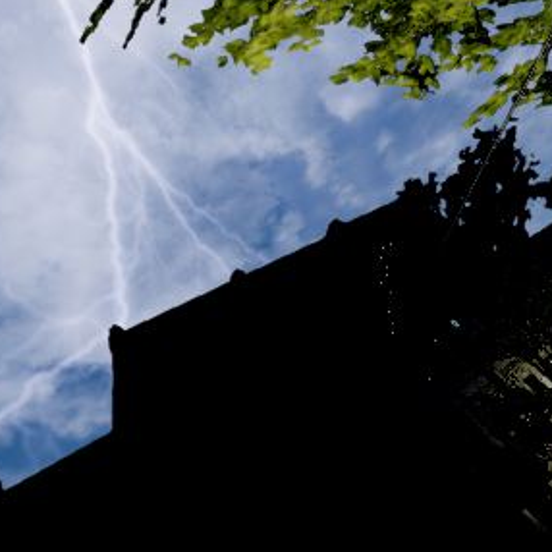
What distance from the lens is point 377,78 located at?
545 cm

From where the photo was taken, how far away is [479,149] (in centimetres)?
1639

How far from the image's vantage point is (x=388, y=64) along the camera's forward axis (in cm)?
505

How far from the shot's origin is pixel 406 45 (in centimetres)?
484

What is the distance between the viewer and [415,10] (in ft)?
14.2
